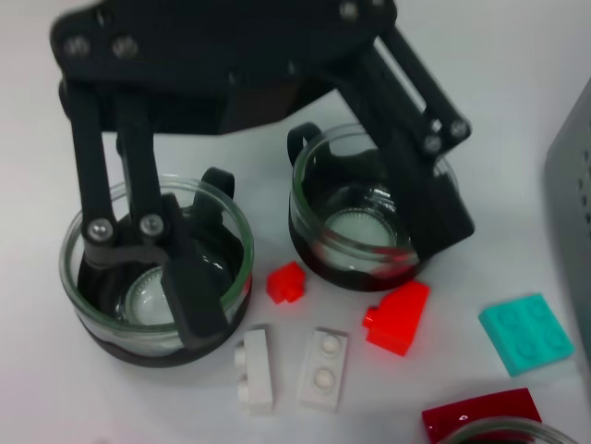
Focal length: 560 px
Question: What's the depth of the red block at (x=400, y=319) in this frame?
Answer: I'd estimate 24.7 cm.

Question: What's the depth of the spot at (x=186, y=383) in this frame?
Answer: I'd estimate 23.5 cm.

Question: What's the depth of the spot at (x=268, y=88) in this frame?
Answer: I'd estimate 15.6 cm.

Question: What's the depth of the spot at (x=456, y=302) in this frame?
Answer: I'd estimate 27.0 cm.

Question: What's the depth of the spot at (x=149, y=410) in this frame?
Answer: I'd estimate 22.8 cm.

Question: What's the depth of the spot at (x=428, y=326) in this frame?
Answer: I'd estimate 26.1 cm.

